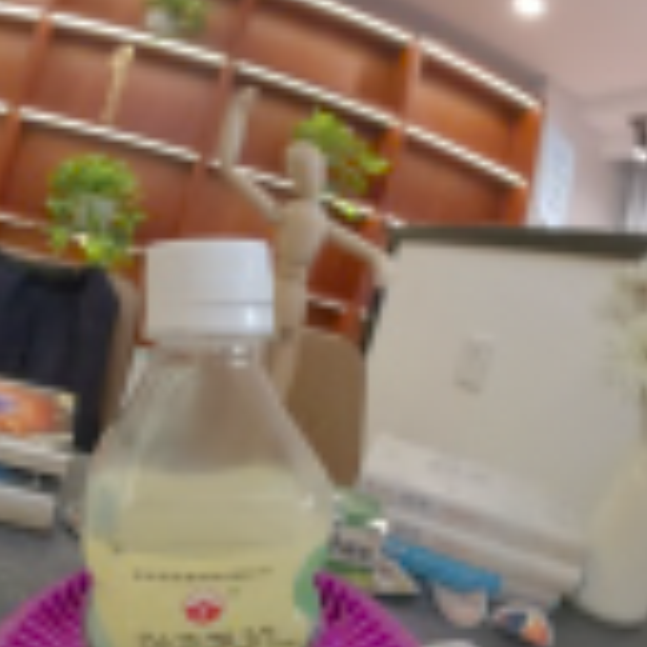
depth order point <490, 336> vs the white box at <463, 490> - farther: Point <490, 336>
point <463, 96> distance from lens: 276.1 centimeters
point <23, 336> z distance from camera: 92.1 centimeters
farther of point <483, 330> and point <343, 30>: Point <343, 30>
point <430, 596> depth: 45.9 centimeters
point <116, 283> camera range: 99.1 centimeters
